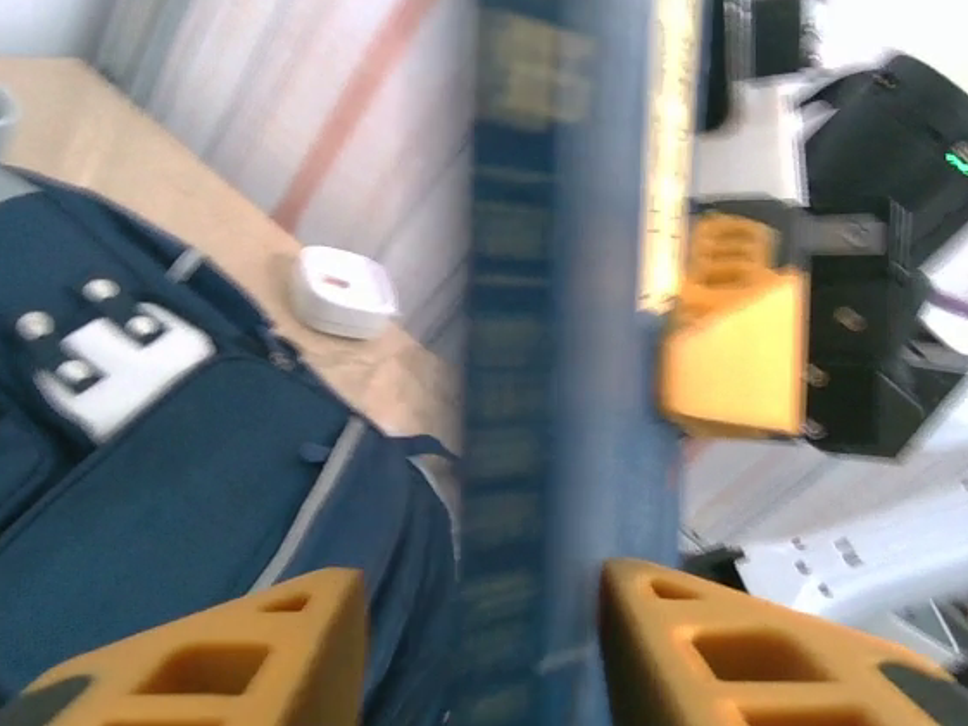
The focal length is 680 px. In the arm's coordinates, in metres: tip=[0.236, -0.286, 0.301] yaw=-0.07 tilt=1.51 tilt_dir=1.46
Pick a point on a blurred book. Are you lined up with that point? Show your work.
Blurred book: pixel (553, 369)
Going straight down, the gripper lands at: (482, 600)
Error right in the image ~ -0.011 m, after correcting for the viewing angle (in raw pixels, the point is right of the landing spot)
Error up in the image ~ 0.009 m
Image right, in the arm's axes = (cos(yaw), sin(yaw)) = (cos(-0.07), sin(-0.07)) = (0.998, -0.070)
Image up, in the arm's axes = (-sin(yaw), cos(yaw)) = (0.070, 0.998)
Move = error right * image right + error up * image up = -0.011 * (0.998, -0.070) + 0.009 * (0.070, 0.998) = (-0.010, 0.010) m
Goal = tip + move = (0.236, -0.286) + (-0.010, 0.010) = (0.226, -0.276) m
Distance to move = sqrt((-0.010)**2 + 0.010**2) = 0.014 m
Lined up (within 0.02 m)? 0.014 < 0.02, so yes
